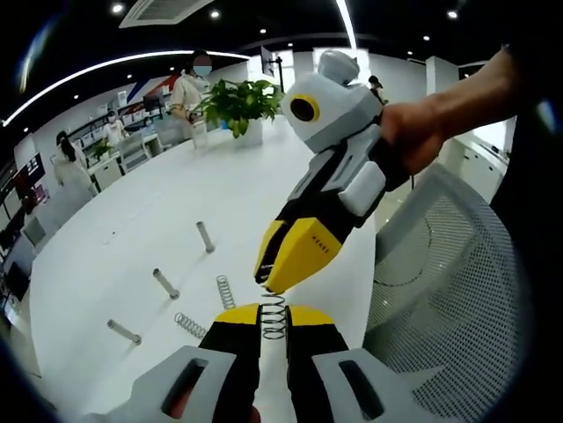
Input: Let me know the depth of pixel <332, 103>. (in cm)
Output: Close to 11.5 cm.
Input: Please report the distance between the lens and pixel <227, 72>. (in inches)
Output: I'd say 184.0 in.
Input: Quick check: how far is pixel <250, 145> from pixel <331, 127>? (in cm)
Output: About 71.8 cm, straight-line.
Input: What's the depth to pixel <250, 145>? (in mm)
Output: About 782 mm.
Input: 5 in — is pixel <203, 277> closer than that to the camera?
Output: No
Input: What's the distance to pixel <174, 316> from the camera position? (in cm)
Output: Looks like 20.3 cm.
